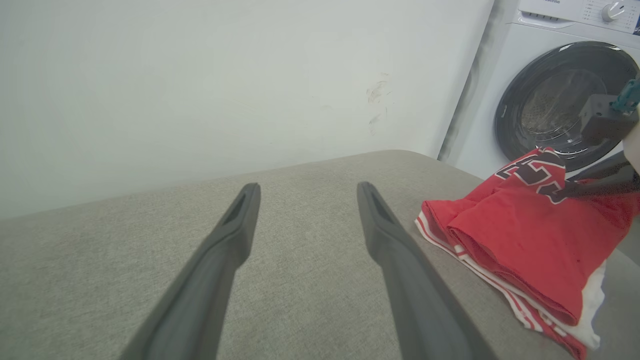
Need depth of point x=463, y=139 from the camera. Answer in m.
1.029 m
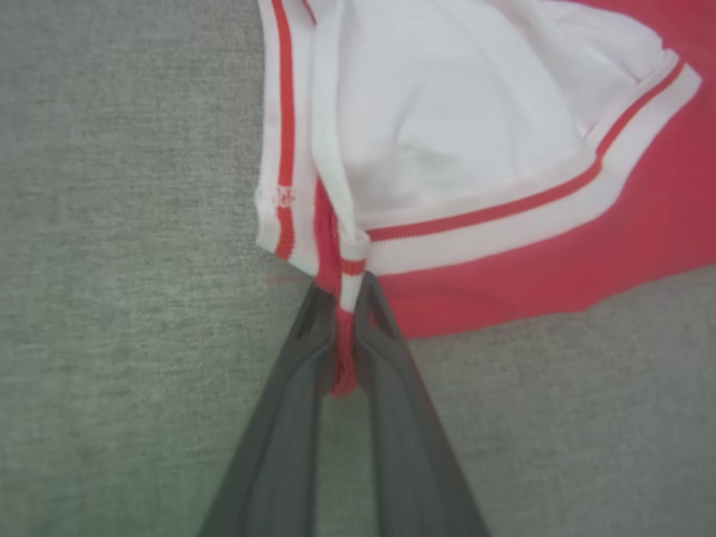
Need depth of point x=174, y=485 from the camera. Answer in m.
0.093 m
